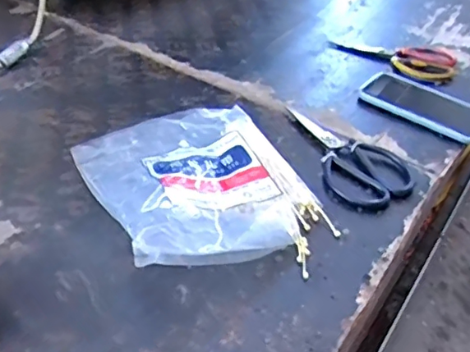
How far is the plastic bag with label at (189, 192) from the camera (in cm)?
57.6
